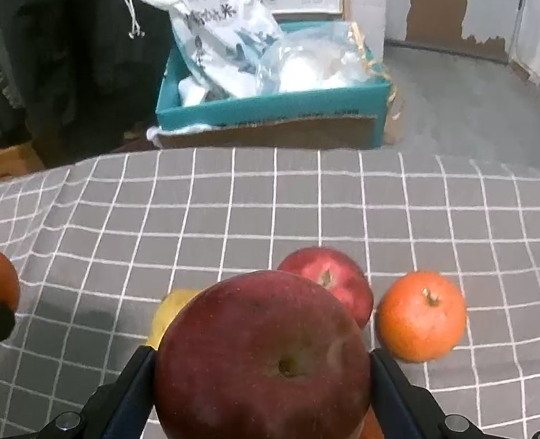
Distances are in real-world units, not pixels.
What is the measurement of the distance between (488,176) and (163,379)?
33.6 centimetres

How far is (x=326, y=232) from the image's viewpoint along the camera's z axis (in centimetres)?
29.8

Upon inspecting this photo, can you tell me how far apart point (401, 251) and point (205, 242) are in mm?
171

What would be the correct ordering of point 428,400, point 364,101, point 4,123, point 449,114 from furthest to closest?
point 449,114, point 4,123, point 364,101, point 428,400

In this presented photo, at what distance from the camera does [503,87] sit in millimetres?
1199

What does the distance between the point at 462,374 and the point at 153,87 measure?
2.291 ft

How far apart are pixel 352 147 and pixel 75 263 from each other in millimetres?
443

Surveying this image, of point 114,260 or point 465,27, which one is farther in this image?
point 465,27

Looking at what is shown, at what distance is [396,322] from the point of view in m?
0.204

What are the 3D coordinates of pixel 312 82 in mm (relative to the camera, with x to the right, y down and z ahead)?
(66, -215, 507)

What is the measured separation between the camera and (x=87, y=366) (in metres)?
0.228

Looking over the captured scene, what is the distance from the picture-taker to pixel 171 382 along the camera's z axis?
8.4 cm

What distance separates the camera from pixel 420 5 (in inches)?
49.68

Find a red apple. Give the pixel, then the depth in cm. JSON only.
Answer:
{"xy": [263, 391], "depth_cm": 7.7}

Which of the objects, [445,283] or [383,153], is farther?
[383,153]

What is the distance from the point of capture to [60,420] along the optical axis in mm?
61

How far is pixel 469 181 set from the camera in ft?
0.973

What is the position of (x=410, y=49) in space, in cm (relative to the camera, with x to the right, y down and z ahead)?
(66.7, -83.4, 141.8)
